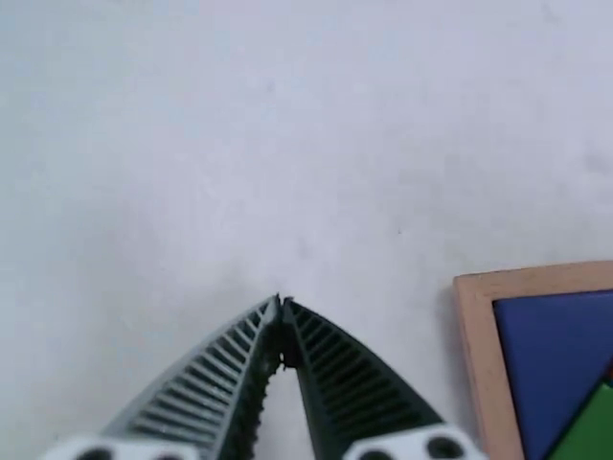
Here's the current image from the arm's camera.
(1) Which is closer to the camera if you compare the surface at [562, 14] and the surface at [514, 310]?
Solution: The nearer one is the surface at [514, 310].
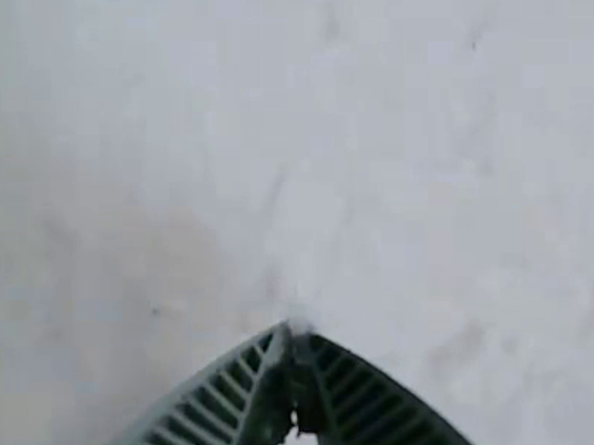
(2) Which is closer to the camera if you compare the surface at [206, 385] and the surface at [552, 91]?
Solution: The nearer one is the surface at [206, 385].
